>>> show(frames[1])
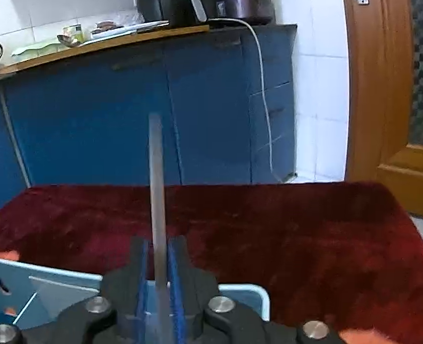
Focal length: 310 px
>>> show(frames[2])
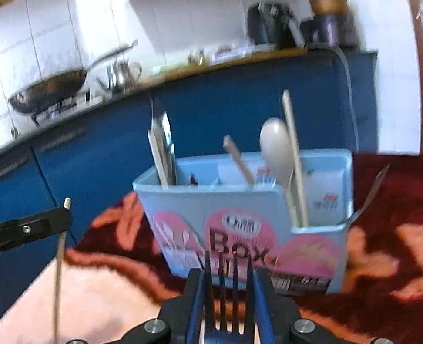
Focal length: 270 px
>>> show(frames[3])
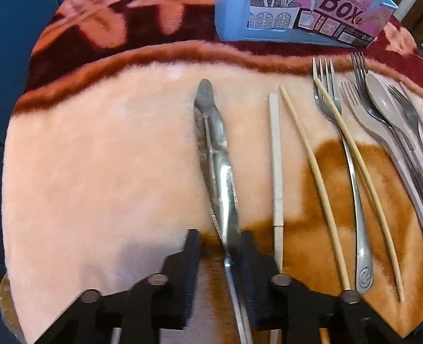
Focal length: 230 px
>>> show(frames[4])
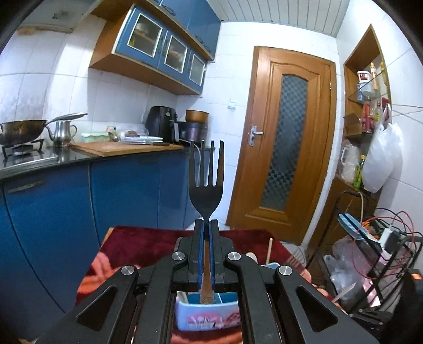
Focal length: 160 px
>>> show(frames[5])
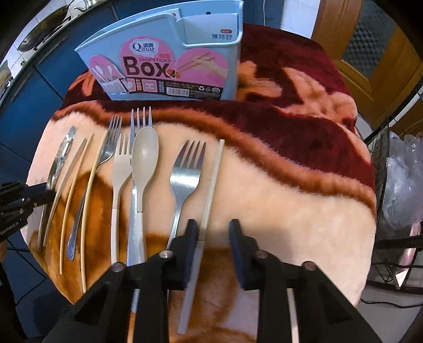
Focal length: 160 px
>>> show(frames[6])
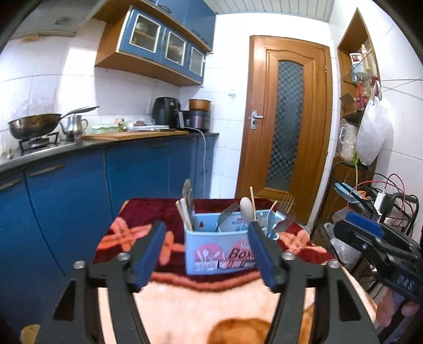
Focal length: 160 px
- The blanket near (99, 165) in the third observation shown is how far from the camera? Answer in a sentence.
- The camera is 5.3 inches from the blanket near (99, 165) in the third observation shown.
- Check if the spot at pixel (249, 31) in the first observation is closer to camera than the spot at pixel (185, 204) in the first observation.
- no
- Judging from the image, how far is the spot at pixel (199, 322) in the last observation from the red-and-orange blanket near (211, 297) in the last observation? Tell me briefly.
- Looks like 2.2 inches.
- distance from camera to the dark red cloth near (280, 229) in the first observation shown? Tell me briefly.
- Around 12.7 inches.
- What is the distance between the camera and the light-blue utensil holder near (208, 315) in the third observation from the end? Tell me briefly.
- 7.2 inches, roughly.
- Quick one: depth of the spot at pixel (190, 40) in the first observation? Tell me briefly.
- Approximately 35.8 inches.
